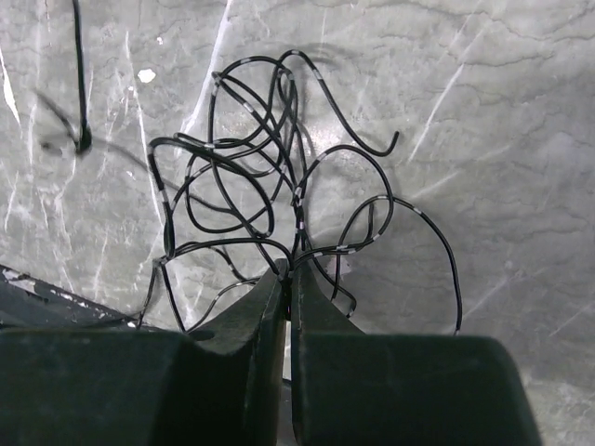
### Estimate the real-world distance between the surface at x=474, y=88 and the surface at x=416, y=64. (in mm) No need to be exact. Use a full sentence.
The direct distance between the surface at x=474, y=88 and the surface at x=416, y=64 works out to 18 mm.

### Estimate the real-world distance between the surface at x=218, y=251 and the surface at x=216, y=91. (in mm) No need to be exact. Use a full sentence.
The direct distance between the surface at x=218, y=251 and the surface at x=216, y=91 works out to 69 mm.

### Estimate the real-world distance between the surface at x=511, y=63 and the surface at x=281, y=124. (in mm) No need to be exact. Use a full sentence.
The direct distance between the surface at x=511, y=63 and the surface at x=281, y=124 works out to 72 mm.

### What's the camera's distance to the surface at x=216, y=91, in mm? No need to be exact. Use a full sentence.
The distance from the camera to the surface at x=216, y=91 is 134 mm.

### Does the surface at x=31, y=116 sit beyond the 400 mm mark from the camera? Return a boolean.
False

